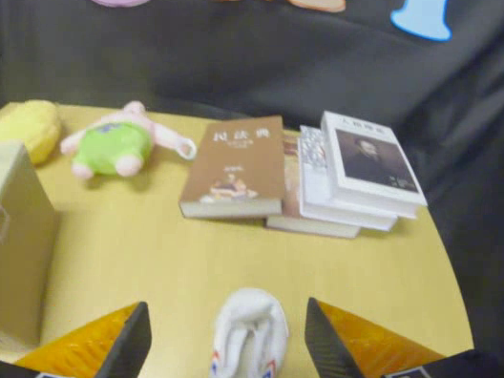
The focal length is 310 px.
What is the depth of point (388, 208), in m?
0.453
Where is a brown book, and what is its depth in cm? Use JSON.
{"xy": [234, 184], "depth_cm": 49.6}
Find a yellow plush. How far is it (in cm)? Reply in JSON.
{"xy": [30, 125], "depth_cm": 52.7}
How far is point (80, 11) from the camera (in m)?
0.716
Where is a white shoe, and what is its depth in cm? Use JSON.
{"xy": [250, 323], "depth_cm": 32.5}
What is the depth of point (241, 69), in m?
0.806
